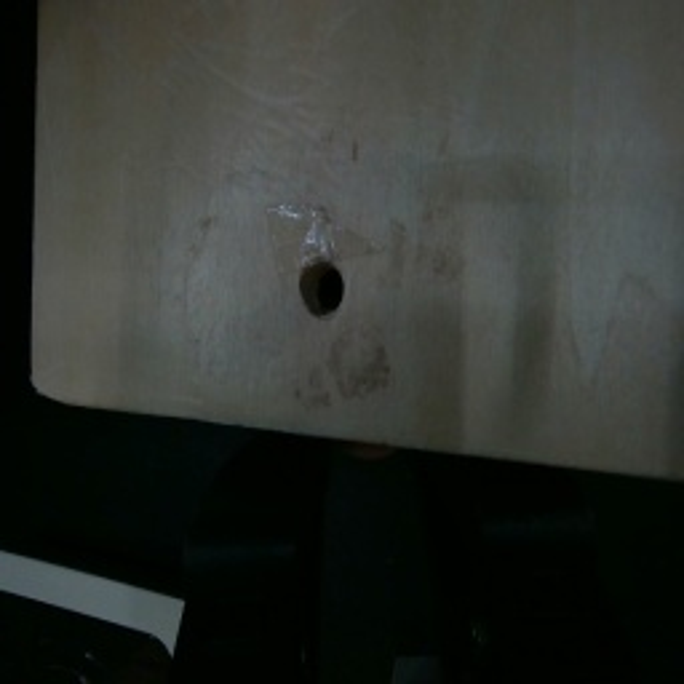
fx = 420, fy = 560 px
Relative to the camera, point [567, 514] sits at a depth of 71 mm.
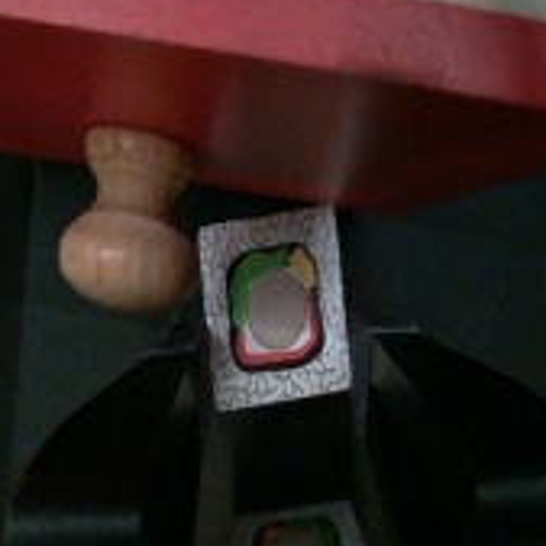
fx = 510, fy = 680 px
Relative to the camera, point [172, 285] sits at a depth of 83 mm.
